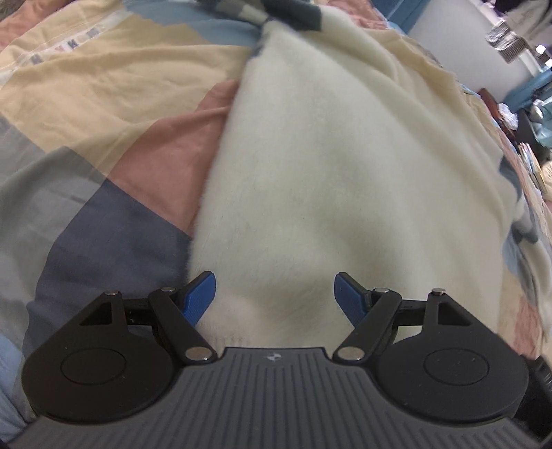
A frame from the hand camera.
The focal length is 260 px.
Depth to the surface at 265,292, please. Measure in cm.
15.3 centimeters
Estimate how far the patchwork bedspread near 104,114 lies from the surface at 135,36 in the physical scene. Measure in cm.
14.4 centimeters
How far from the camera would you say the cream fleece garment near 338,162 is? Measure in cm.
20.6 centimeters
